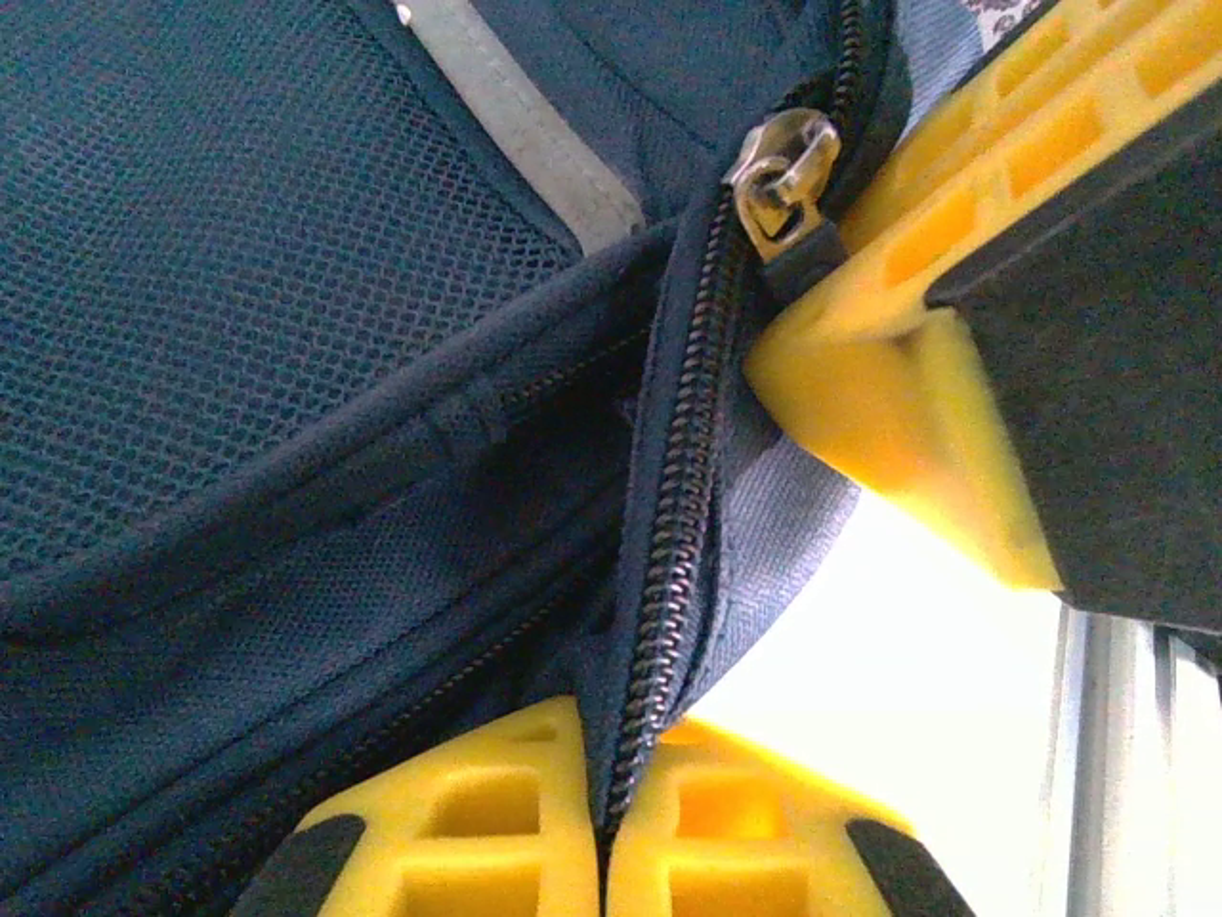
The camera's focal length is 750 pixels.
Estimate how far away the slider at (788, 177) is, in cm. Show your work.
True size ≈ 1.2 cm
Edges: (754, 126), (819, 223)
Apparent size = √((819 − 754)² + (223 − 126)²) = 117 px
Distance = focal length × true size / apparent size = 750 × 1.2 / 117 = 7.7 cm
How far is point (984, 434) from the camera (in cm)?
6.5
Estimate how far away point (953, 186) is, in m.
0.068
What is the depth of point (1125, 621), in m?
0.288
